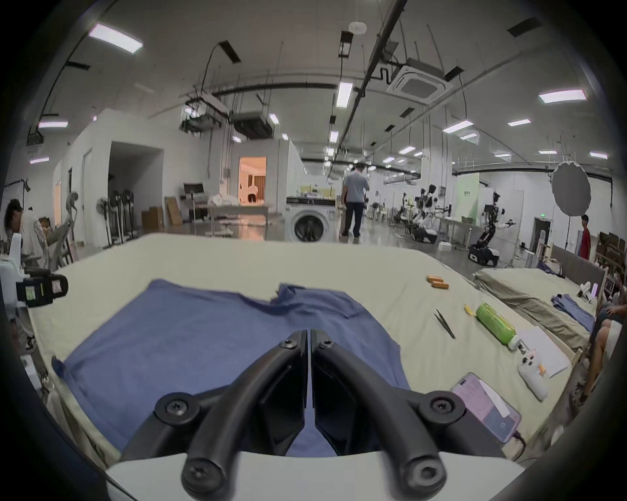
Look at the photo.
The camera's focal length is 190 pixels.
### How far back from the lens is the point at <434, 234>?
About 414 cm

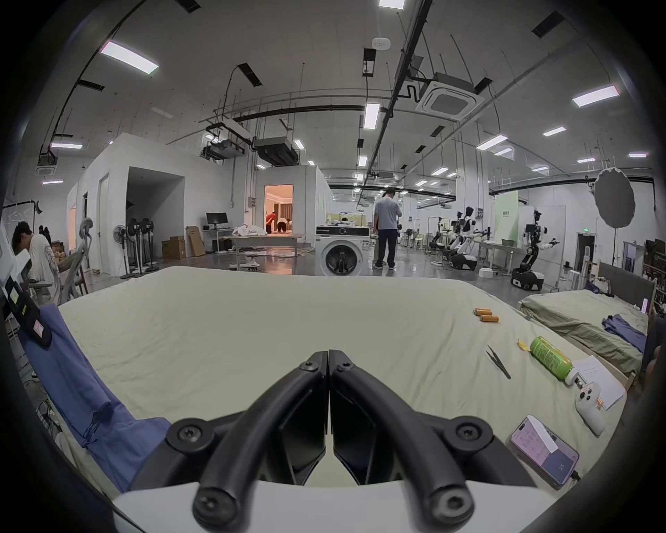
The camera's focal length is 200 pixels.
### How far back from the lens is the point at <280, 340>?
About 45 cm

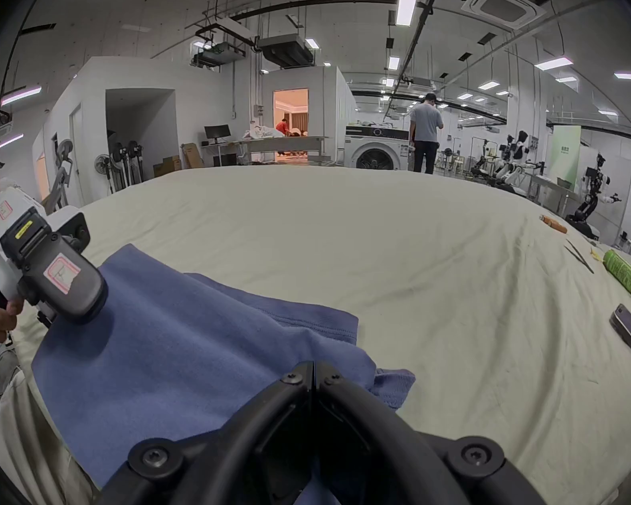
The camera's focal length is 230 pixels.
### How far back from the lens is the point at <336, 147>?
About 639 cm

